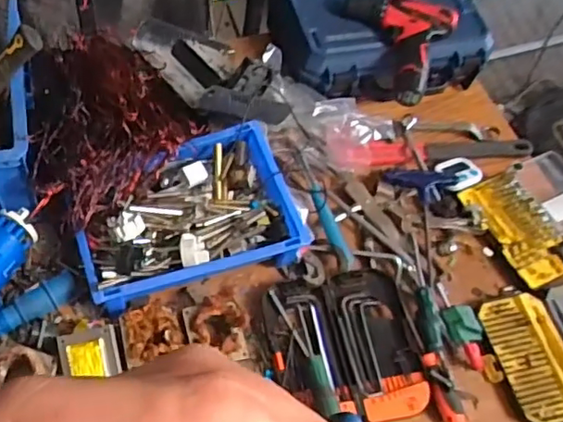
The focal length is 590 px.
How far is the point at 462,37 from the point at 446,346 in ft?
1.784

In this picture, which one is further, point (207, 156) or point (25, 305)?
point (207, 156)

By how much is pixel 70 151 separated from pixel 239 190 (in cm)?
25.3

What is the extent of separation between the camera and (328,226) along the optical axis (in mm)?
933

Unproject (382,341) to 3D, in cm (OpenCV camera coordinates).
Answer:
(14.1, 18.8, 87.7)

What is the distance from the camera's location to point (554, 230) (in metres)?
1.048

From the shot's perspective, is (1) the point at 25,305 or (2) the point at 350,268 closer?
(1) the point at 25,305

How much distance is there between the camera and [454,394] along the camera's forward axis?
856 millimetres

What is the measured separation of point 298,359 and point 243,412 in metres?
0.742

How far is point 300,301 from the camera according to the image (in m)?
0.887

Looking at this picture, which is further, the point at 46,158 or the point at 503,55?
the point at 503,55

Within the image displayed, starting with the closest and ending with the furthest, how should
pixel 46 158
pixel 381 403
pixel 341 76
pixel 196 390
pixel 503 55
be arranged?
pixel 196 390
pixel 46 158
pixel 381 403
pixel 341 76
pixel 503 55

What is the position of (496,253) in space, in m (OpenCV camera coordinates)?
(0.334, 0.069, 1.001)

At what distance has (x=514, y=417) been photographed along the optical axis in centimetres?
89.0

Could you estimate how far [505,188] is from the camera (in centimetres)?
106.9

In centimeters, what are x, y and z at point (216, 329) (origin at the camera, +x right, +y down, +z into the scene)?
(-9.5, 17.1, 84.1)

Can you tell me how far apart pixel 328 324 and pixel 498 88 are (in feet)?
5.463

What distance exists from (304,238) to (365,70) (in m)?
0.368

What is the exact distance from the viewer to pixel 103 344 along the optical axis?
742 mm

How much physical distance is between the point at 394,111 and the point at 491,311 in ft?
1.234

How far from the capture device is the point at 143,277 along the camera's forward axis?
78.2 cm

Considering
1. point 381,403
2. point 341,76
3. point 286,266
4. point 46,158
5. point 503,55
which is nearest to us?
point 46,158

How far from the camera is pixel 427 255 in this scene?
97.2 centimetres
